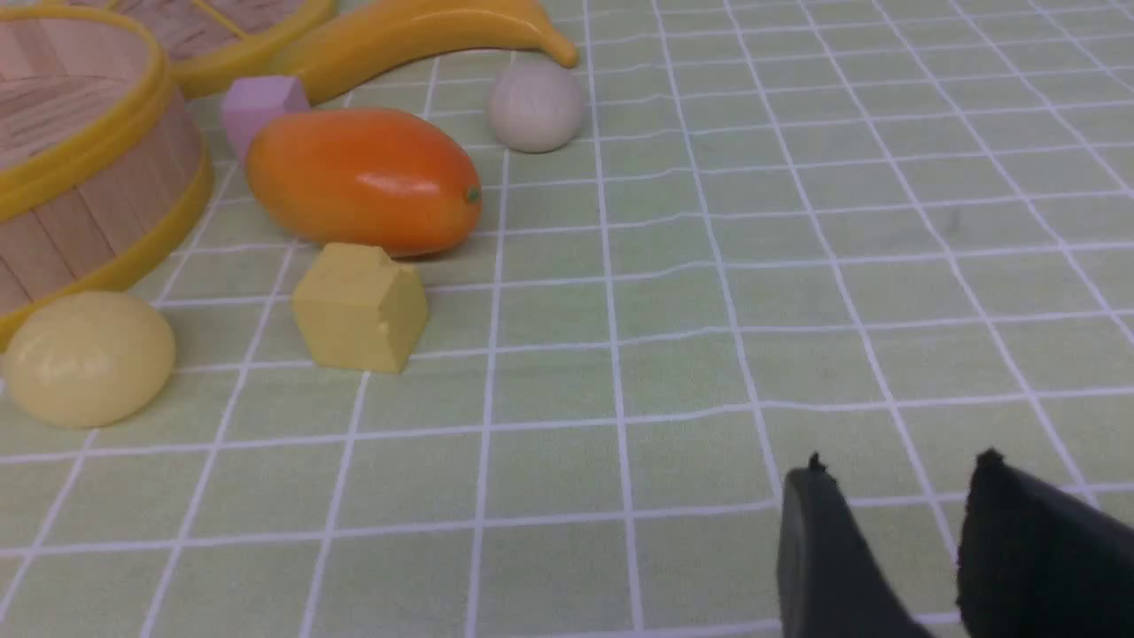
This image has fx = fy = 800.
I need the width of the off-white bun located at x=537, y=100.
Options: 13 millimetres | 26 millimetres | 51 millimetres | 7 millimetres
51 millimetres
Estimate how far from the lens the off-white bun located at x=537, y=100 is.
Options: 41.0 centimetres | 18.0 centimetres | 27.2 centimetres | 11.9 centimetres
41.0 centimetres
